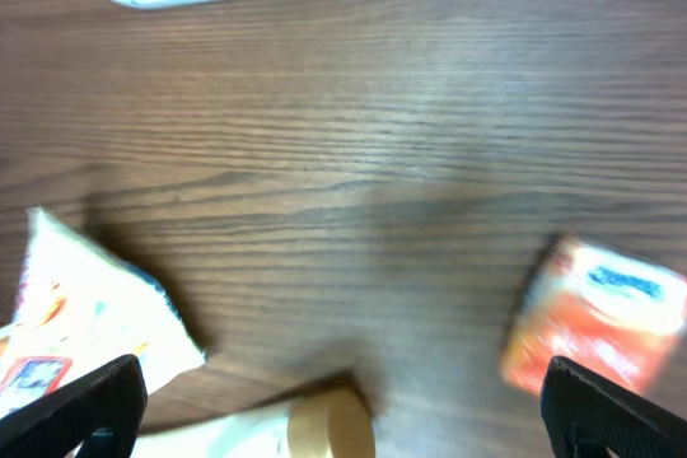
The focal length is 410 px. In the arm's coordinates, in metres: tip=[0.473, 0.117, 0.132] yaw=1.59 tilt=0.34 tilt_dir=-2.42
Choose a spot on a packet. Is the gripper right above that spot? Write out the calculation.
Packet: pixel (608, 311)
Spot straight below the gripper: (399, 249)
Gap right in the picture: about 0.096 m
Gap up in the picture: about -0.016 m
Picture right, in the arm's axes = (cos(yaw), sin(yaw)) = (cos(1.59), sin(1.59)) = (-0.019, 1.000)
Picture up, in the arm's axes = (-sin(yaw), cos(yaw)) = (-1.000, -0.019)
Move = gap right * picture right + gap up * picture up = 0.096 * (-0.019, 1.000) + (-0.016) * (-1.000, -0.019) = (0.014, 0.096) m
Target = tip + move = (0.473, 0.117) + (0.014, 0.096) = (0.487, 0.213) m
Distance to move = sqrt(0.014^2 + 0.096^2) = 0.097 m
Lined up (within 0.02 m)? 0.097 >= 0.02, so no
